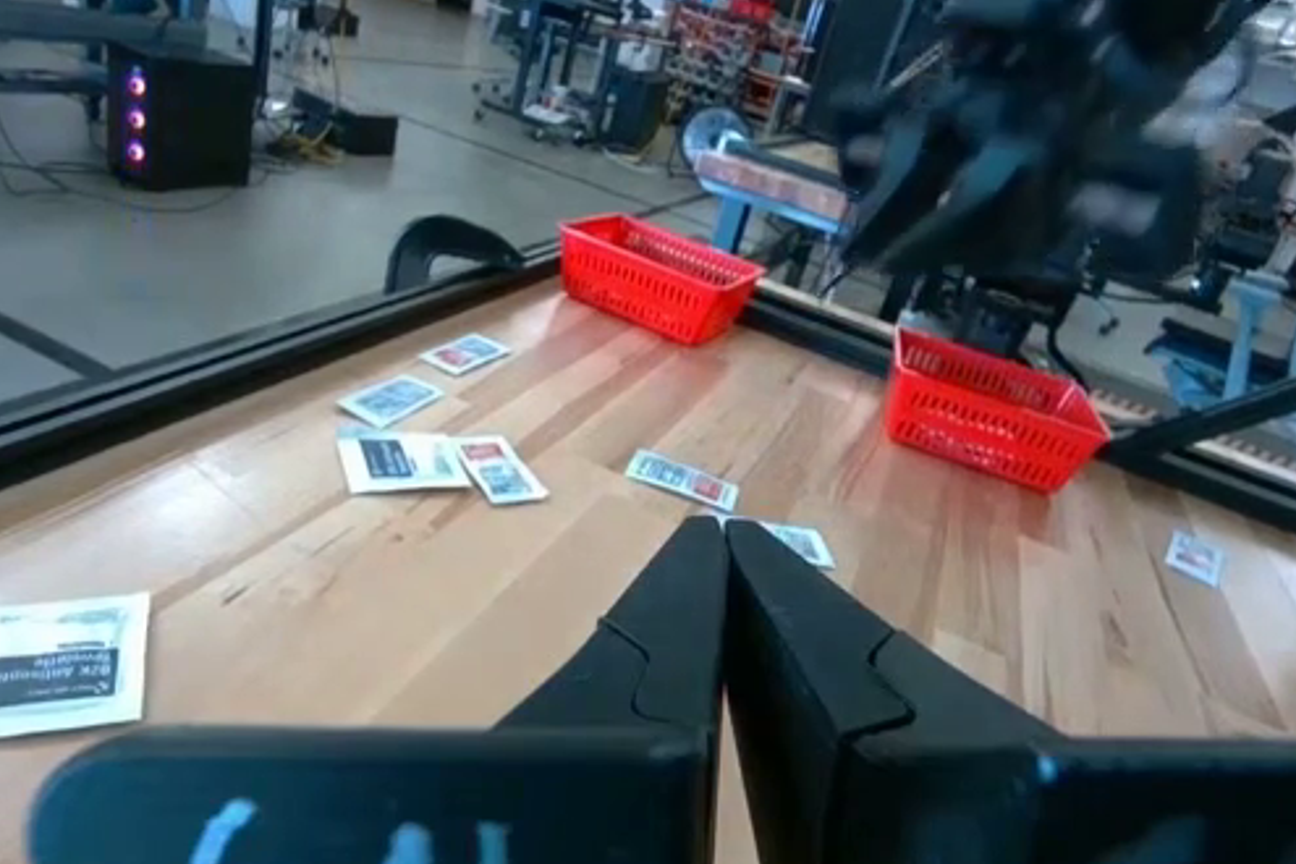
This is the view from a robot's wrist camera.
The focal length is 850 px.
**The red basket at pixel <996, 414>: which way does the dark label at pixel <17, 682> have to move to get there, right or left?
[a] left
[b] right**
b

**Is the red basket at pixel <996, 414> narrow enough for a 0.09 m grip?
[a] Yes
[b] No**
b

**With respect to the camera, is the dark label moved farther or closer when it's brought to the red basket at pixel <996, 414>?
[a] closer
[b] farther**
b

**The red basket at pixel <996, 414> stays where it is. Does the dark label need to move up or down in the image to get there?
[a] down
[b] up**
b

